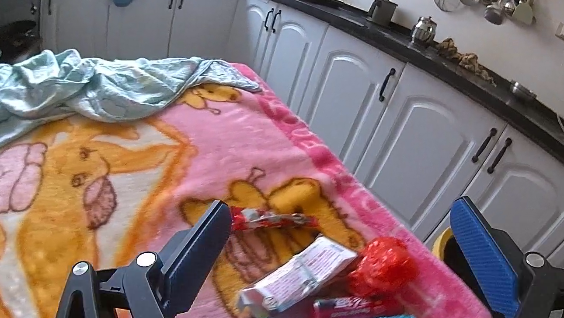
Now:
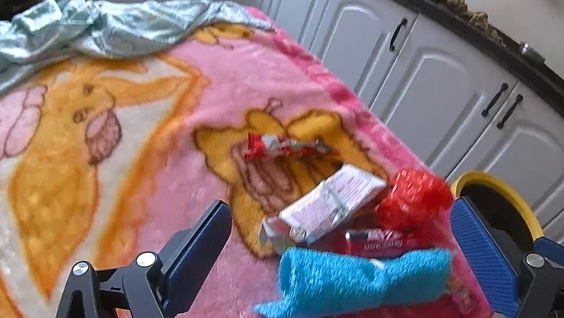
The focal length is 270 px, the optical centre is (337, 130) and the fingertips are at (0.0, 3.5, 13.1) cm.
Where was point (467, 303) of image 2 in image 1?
out of view
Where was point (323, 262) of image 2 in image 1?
out of view
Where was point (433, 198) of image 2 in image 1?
[397, 271]
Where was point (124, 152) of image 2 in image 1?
[119, 220]
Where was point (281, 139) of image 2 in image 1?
[260, 212]
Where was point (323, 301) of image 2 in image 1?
out of view
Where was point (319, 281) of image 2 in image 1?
out of view
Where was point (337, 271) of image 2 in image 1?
out of view
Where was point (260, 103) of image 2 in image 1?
[244, 172]
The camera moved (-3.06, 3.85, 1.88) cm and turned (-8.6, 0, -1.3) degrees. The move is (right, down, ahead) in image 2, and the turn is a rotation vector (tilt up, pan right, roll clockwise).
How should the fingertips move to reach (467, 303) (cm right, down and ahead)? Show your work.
Same point in image 1: out of view, so can't triangulate
Estimated depth ≈ 20.1 cm
Right of the camera ≈ 12.6 cm
Down from the camera ≈ 16.9 cm
From the fingertips = (right, down, depth) − fingertips = (12.6, 16.9, 20.1) − (0.0, 3.5, 13.1) = (12.6, 13.4, 7.0) cm
Would closing now pinch that exact spot? no
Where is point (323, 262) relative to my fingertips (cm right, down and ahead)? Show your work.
Same point in image 1: out of view, so can't triangulate
Estimated depth ≈ 15.3 cm
Right of the camera ≈ -0.9 cm
Down from the camera ≈ 8.2 cm
From the fingertips = (right, down, depth) − fingertips = (-0.9, 8.2, 15.3) − (0.0, 3.5, 13.1) = (-0.9, 4.7, 2.2) cm
Would closing now pinch that exact spot? no
